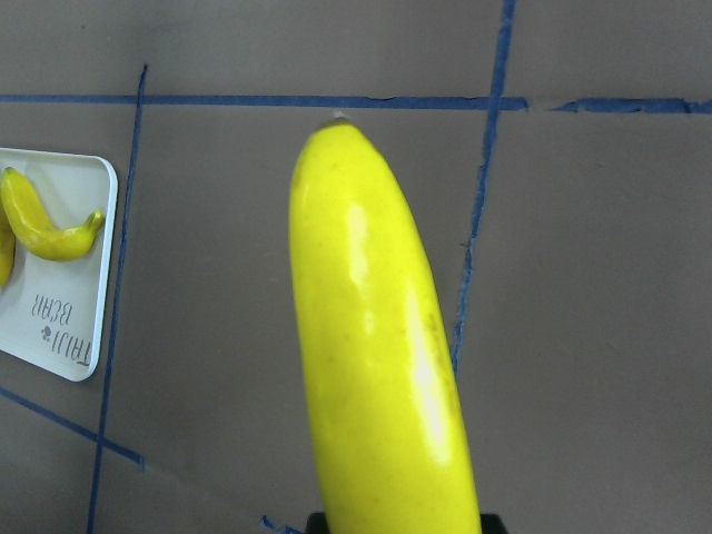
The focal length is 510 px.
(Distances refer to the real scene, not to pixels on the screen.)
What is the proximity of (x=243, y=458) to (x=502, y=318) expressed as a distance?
0.29 meters

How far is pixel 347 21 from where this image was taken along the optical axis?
1.491 feet

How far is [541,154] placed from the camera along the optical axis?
1.240 ft

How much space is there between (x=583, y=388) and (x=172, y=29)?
1.747 feet

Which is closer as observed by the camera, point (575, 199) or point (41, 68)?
point (575, 199)

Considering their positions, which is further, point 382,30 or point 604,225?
point 382,30

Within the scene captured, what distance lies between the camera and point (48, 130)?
2.168ft

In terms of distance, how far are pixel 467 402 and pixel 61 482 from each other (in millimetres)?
540

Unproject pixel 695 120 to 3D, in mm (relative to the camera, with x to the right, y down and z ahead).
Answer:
(220, -94, 334)

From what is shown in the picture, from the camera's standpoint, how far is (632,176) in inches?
13.79

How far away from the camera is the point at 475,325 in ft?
1.31

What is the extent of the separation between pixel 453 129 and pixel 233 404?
0.34m

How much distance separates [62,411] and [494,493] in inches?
20.97

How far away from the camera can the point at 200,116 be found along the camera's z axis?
1.758ft

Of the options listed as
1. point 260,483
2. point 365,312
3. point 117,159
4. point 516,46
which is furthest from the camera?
point 117,159

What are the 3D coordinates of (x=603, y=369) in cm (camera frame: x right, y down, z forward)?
(17.1, 7.3, 35.8)

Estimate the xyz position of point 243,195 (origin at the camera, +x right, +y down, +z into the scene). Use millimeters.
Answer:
(-113, -69, 509)

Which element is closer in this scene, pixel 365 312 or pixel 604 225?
pixel 365 312

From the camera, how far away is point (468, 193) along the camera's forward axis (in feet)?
1.32

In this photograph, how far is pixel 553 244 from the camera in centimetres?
37.4

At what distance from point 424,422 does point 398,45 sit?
0.39 metres

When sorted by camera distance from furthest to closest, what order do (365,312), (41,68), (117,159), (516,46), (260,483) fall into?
(41,68)
(117,159)
(260,483)
(516,46)
(365,312)

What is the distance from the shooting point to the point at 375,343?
0.11 m
